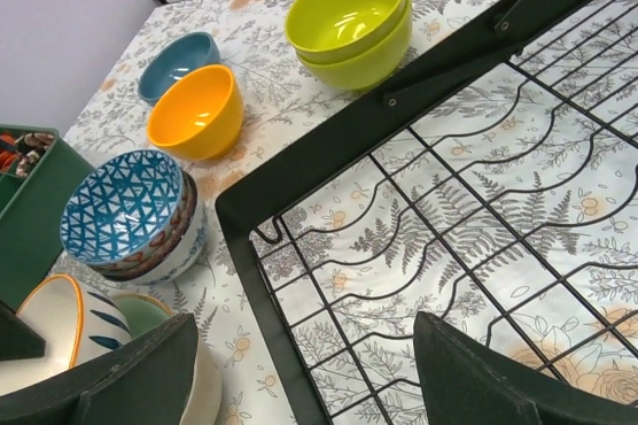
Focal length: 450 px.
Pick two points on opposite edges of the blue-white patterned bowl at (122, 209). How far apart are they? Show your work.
Real size ≈ 11.5 cm
Edge pixels: (77, 258), (175, 160)
Size in pixels = √((175 - 77)² + (258 - 160)²) = 139 px
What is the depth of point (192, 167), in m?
0.513
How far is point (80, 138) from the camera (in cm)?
68.4
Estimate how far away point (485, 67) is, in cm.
34.1
